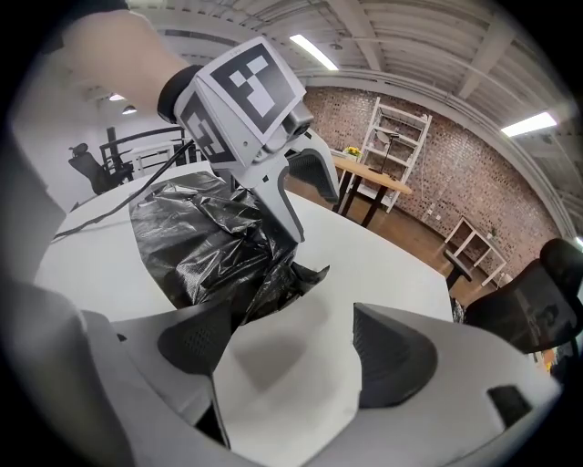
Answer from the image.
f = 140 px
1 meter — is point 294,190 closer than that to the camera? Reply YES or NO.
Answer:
NO.
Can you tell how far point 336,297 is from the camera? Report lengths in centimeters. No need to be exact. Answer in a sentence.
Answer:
The distance between the lens and point 336,297 is 13 centimeters.
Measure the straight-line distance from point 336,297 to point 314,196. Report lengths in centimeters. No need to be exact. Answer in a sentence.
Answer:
From point 336,297 to point 314,196 it is 234 centimeters.
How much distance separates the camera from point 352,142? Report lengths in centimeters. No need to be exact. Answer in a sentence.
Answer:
Looking through the camera, point 352,142 is about 273 centimeters away.
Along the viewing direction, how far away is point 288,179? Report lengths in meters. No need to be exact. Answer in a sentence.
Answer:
The distance between the lens and point 288,179 is 2.82 meters.
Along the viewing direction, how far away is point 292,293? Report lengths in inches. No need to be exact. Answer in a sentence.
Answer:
The distance between the lens and point 292,293 is 5 inches.
